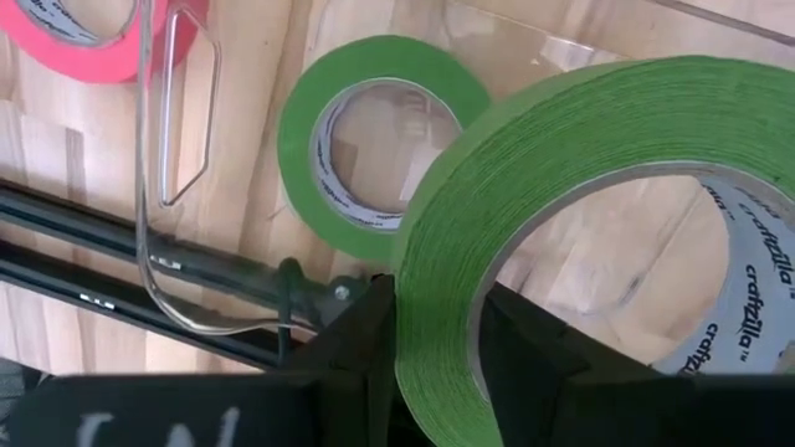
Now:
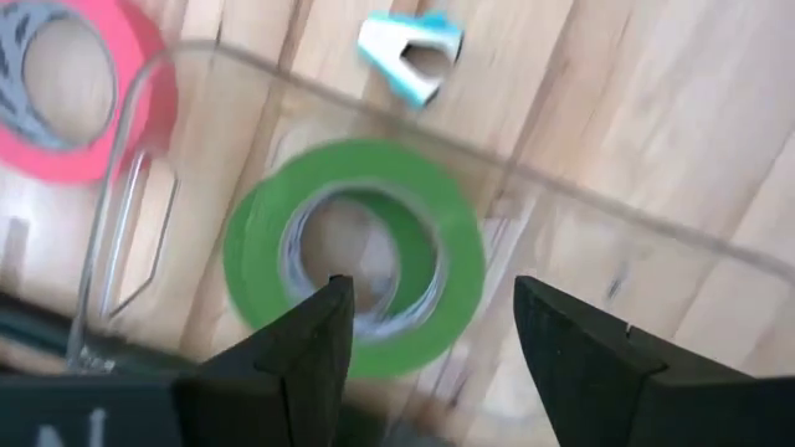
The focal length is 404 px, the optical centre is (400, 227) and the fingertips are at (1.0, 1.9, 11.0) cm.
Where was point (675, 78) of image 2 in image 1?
out of view
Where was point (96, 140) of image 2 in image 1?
[125, 31]
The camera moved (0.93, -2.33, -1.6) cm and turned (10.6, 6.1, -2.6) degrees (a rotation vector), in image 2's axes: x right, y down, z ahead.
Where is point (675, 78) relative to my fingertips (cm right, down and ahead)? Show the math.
In image 1: out of view, so can't triangulate
Estimated depth: about 22.0 cm
Right of the camera: about 15.2 cm
Down from the camera: about -8.2 cm
From the fingertips = (right, down, depth) - fingertips = (15.2, -8.2, 22.0) - (1.0, 1.9, 11.0) = (14.2, -10.1, 11.0) cm
If I closed now, would that point be between the fingertips? no
